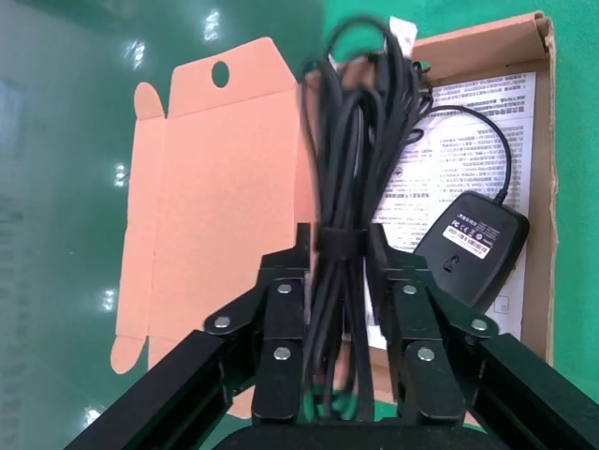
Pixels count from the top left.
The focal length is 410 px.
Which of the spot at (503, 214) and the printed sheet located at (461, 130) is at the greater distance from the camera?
the printed sheet located at (461, 130)
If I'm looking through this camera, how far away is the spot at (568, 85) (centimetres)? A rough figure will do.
about 24 cm
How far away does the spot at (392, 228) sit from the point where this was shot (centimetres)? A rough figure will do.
about 30 cm
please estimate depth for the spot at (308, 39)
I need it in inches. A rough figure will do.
about 14 in
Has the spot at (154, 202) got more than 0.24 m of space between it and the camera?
yep
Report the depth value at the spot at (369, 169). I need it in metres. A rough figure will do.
about 0.15 m
